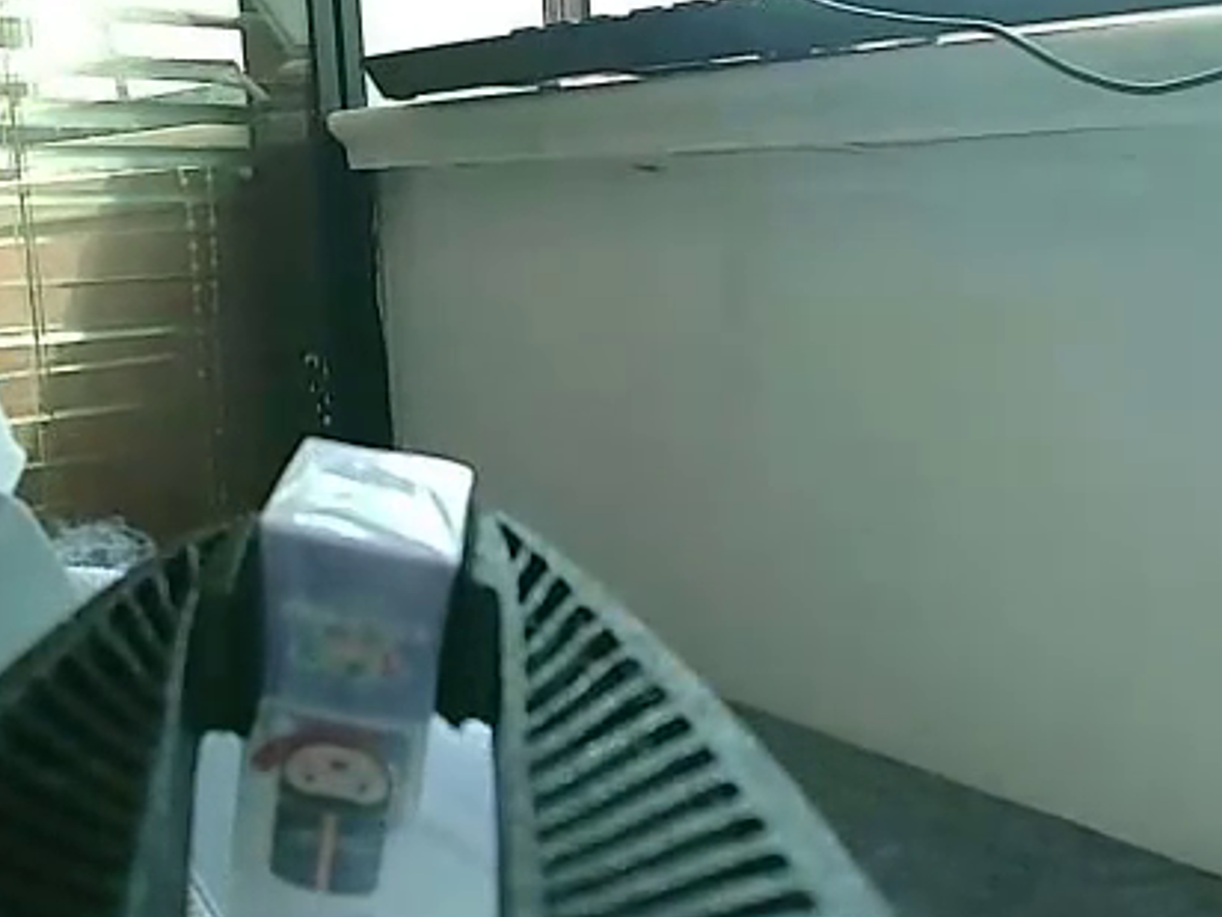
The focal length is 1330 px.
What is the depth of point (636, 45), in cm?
52.6
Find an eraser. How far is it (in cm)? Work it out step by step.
Pixel: (342, 698)
Edges: (254, 720), (424, 745)
Apparent size = sqrt((424 - 254)^2 + (745 - 720)^2) = 172 px
Real size ≈ 1.6 cm
Depth = focal length * real size / apparent size = 1330 * 1.6 / 172 = 12.4 cm
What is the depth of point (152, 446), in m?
0.718
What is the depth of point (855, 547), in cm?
52.7
